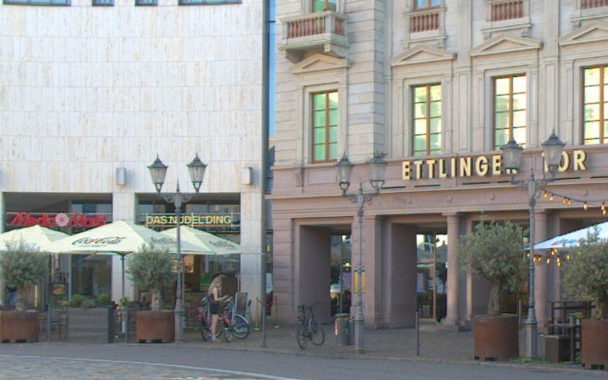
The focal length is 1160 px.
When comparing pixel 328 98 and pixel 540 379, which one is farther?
pixel 328 98

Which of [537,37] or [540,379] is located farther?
[537,37]

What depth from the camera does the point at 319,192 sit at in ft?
121

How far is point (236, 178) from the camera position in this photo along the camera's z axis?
39.3 metres

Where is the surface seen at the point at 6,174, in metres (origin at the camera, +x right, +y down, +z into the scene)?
(-9.93, -0.45, 40.37)

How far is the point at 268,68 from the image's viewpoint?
39719 millimetres

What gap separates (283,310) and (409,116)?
24.0 feet

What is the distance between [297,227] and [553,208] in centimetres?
920

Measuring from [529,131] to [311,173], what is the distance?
25.1 ft

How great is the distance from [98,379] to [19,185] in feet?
78.2

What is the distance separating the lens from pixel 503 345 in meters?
23.9

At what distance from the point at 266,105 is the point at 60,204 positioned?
9841 mm

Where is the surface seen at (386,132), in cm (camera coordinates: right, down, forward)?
(257, -172, 3613)

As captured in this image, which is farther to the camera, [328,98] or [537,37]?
[328,98]

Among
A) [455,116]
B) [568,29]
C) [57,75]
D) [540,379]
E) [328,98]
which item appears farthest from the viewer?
[57,75]

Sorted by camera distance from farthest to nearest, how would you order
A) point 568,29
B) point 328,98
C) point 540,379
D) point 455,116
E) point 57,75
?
point 57,75, point 328,98, point 455,116, point 568,29, point 540,379

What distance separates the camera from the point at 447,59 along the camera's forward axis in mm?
34804

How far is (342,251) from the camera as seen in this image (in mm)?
41217

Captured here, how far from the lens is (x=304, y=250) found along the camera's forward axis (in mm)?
37819

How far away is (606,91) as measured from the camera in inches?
1275

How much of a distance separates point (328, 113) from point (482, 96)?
18.1 feet

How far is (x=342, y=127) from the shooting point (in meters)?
36.5

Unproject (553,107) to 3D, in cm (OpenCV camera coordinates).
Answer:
(703, -223, 3249)
